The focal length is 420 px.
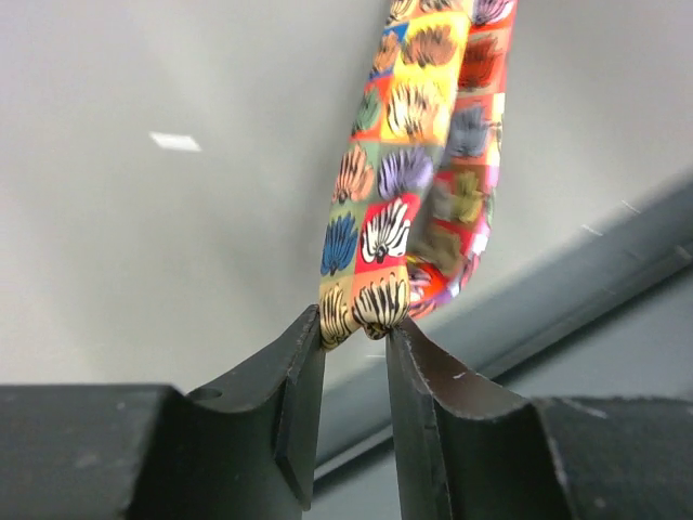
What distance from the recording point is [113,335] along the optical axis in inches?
6.90

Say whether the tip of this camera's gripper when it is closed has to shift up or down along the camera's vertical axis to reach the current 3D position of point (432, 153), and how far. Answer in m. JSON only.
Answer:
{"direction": "up", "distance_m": 0.050}

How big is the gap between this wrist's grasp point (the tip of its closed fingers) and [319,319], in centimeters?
2.1

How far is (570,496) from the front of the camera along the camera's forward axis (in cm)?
2.9

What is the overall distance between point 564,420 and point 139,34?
0.189 meters

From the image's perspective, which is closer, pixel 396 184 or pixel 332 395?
pixel 396 184

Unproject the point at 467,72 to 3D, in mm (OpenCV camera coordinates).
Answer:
(44, -68, 150)

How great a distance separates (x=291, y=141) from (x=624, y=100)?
5.41 inches

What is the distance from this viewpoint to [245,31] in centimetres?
16.3

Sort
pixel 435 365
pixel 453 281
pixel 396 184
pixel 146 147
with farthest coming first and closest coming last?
1. pixel 146 147
2. pixel 453 281
3. pixel 396 184
4. pixel 435 365

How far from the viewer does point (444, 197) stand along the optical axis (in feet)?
0.505

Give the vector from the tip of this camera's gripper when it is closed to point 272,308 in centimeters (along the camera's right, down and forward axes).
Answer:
(-3.1, 0.0, 2.7)

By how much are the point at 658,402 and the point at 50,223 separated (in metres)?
0.198

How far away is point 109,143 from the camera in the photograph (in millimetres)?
166

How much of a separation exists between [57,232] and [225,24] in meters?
0.105

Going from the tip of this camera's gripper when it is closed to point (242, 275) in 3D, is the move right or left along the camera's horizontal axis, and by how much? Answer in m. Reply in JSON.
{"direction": "left", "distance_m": 0.043}

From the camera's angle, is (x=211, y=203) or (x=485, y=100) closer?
(x=485, y=100)

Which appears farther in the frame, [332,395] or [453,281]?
[332,395]

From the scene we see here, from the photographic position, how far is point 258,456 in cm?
5.5

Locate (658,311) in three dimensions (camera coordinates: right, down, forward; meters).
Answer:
(0.139, 0.022, 0.184)

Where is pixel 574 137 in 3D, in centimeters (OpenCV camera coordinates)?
(9.5, -5.1, 17.2)

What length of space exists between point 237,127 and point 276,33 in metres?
0.039

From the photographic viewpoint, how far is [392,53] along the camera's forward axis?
13.2 centimetres

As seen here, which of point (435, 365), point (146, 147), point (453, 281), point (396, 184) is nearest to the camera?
point (435, 365)

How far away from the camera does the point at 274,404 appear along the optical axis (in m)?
0.068

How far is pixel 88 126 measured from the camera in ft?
0.542
